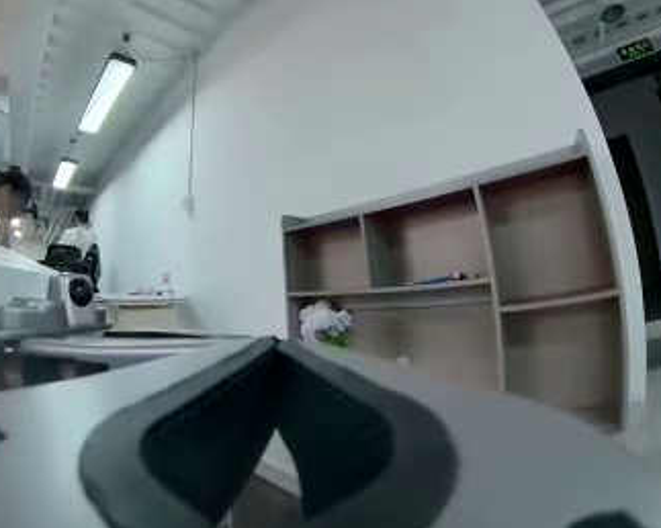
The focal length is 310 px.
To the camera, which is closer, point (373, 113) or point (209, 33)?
point (373, 113)

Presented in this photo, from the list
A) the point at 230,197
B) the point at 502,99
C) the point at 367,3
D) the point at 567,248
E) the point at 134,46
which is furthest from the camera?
the point at 134,46

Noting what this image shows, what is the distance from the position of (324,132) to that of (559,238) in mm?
854

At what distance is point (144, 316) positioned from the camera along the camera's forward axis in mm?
1252

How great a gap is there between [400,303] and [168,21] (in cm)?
231.2

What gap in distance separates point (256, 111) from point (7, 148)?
369.1 cm

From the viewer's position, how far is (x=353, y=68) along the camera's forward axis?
101.4 cm

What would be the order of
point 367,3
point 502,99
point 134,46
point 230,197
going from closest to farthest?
point 502,99
point 367,3
point 230,197
point 134,46

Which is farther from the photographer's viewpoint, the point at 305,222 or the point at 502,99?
the point at 305,222

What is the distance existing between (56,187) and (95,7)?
10.566 ft

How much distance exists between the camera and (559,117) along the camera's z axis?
0.64 metres

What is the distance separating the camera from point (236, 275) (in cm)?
144.3

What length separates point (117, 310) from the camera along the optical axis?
1.20 m

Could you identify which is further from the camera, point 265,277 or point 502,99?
point 265,277

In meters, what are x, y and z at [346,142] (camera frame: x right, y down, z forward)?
(0.065, -0.430, 1.045)

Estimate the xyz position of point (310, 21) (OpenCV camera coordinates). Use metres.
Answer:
(-0.073, -1.114, 1.151)

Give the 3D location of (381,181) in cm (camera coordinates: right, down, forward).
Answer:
(16.7, -26.0, 96.1)

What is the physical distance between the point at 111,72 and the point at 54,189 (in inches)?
128.82

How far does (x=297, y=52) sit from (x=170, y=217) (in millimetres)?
1388

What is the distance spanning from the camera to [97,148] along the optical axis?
297.0cm

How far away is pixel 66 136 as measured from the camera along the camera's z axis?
2.59 m

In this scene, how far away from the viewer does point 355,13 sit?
993mm

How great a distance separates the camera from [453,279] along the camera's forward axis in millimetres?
718
